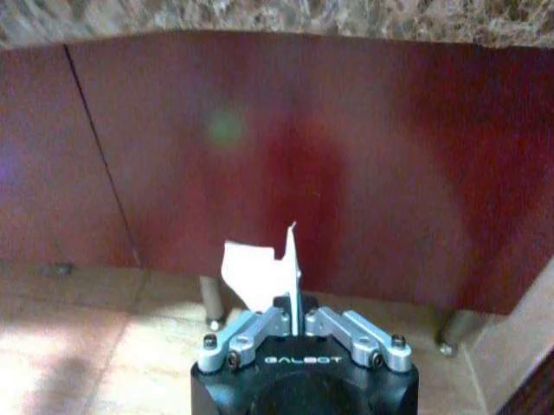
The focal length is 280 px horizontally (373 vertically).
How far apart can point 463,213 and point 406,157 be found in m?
0.127

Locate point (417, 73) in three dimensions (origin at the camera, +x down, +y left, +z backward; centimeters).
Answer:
(-13.1, -16.9, -34.5)

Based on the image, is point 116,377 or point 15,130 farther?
point 116,377

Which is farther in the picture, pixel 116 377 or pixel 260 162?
pixel 116 377

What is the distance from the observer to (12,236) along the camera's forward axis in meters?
0.564

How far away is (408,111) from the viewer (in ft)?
1.213

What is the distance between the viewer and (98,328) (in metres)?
0.710

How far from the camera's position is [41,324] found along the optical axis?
0.716 metres

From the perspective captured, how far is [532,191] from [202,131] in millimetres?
487

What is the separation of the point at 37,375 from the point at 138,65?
0.625m

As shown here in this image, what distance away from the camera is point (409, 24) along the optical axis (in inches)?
10.99

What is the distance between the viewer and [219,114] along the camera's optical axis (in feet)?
1.305

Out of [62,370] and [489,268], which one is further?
[62,370]

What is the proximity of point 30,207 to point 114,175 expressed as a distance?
0.201 metres

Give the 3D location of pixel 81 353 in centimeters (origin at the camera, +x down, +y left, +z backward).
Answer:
(25.0, 48.0, -67.2)

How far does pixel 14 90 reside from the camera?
16.11 inches

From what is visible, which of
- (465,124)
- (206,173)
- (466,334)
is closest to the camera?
(465,124)

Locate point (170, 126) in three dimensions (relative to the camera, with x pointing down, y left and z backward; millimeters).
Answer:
(-98, 163, -414)

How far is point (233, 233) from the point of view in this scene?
1.667ft

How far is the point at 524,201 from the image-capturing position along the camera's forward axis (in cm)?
41.8

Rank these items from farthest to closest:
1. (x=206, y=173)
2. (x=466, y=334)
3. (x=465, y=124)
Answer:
(x=466, y=334), (x=206, y=173), (x=465, y=124)

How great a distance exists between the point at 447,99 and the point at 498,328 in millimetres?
419

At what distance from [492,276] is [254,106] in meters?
0.468
